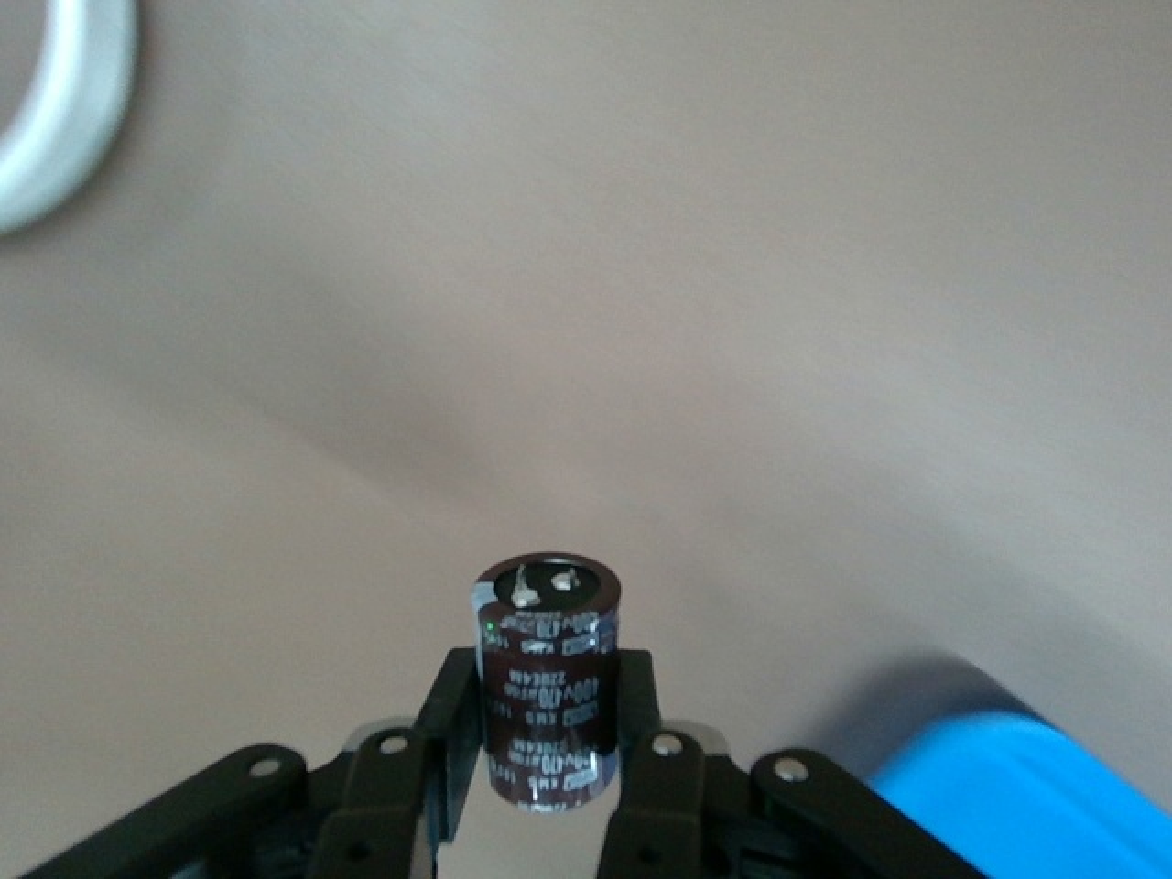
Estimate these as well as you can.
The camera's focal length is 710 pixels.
**The dark brown electrolytic capacitor — how wide is it in reality? I need it in cm. Use a full sentence.**
The breadth of the dark brown electrolytic capacitor is about 2.8 centimetres.

**Compute the real length of the dark brown electrolytic capacitor. I need it in cm. Use a full sentence.**
A ruler laid along the dark brown electrolytic capacitor would read about 5.2 centimetres.

